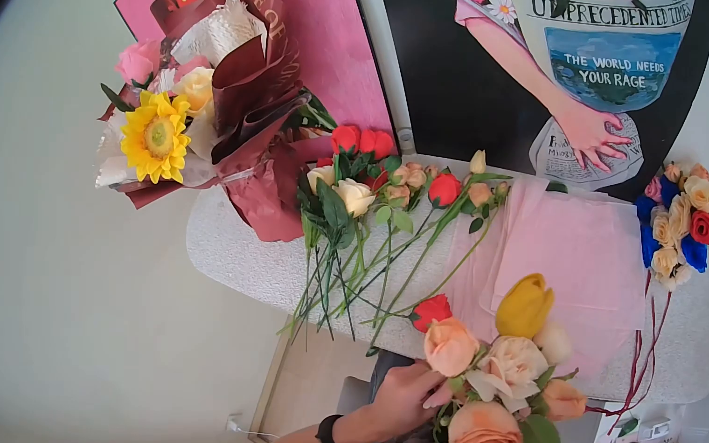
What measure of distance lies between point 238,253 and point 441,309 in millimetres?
427

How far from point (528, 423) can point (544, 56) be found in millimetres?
398

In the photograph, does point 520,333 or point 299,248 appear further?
point 299,248

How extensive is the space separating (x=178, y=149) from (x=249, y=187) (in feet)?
0.652

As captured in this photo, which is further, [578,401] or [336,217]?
[336,217]

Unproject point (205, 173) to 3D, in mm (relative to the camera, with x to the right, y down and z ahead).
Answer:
(-189, -64, 327)

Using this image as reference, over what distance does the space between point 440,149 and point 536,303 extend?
0.428 m

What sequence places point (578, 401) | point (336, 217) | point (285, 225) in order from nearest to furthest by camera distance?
1. point (578, 401)
2. point (336, 217)
3. point (285, 225)

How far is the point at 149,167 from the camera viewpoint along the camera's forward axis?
0.239 metres

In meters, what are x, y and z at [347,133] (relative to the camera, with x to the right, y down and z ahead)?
(-0.013, -0.154, 0.487)

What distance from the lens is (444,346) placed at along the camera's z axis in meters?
0.123

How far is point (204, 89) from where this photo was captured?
24.5 centimetres

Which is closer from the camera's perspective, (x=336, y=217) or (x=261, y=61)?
(x=261, y=61)

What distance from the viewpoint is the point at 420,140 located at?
1.694 ft

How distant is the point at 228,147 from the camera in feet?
0.924

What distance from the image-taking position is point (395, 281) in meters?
0.438

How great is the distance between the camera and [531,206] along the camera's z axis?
0.380 m

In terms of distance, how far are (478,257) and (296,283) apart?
308 millimetres

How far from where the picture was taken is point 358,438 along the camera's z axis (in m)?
0.271

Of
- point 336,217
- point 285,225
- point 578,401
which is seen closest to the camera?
point 578,401

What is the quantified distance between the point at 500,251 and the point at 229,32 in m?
0.460

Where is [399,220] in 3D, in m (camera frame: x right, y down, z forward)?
(0.070, -0.002, 0.448)

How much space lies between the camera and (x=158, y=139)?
0.253 metres
